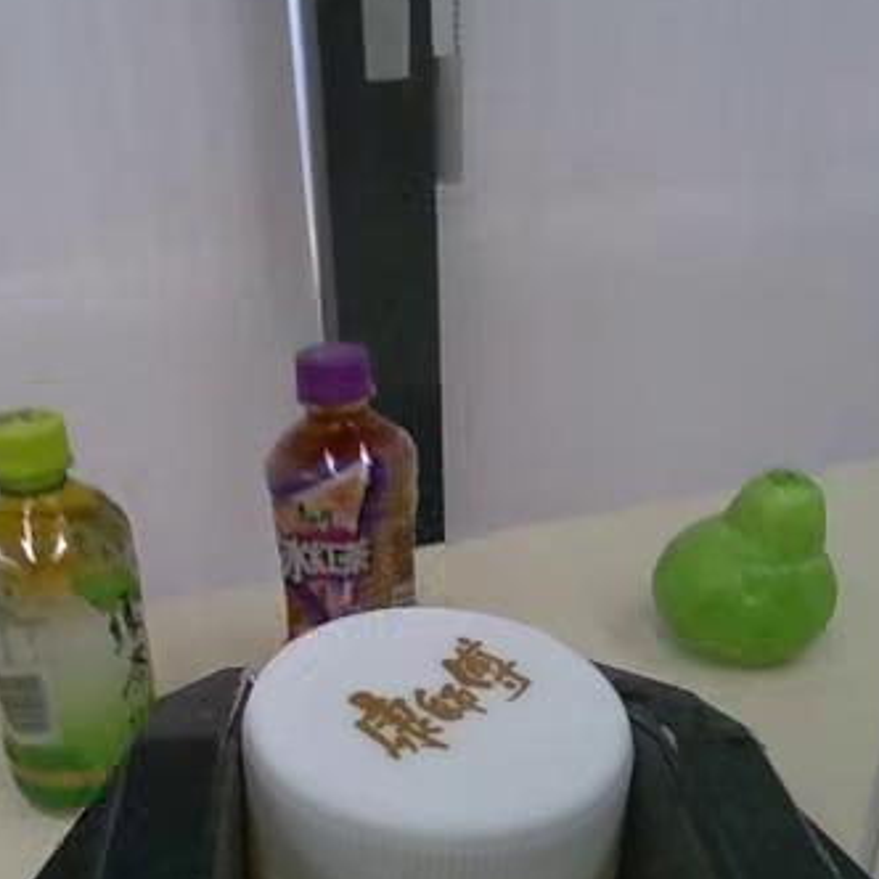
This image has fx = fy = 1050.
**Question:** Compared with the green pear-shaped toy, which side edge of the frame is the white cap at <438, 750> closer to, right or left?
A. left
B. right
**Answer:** A

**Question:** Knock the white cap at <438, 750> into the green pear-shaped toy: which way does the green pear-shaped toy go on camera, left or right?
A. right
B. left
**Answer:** A

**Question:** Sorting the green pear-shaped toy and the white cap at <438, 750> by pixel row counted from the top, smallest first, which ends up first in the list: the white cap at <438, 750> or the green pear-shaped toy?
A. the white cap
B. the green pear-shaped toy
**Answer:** B

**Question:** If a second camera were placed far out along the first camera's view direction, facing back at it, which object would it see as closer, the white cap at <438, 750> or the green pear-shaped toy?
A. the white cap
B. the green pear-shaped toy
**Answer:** B

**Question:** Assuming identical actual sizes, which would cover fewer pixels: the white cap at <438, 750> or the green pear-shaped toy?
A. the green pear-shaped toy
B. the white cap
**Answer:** A

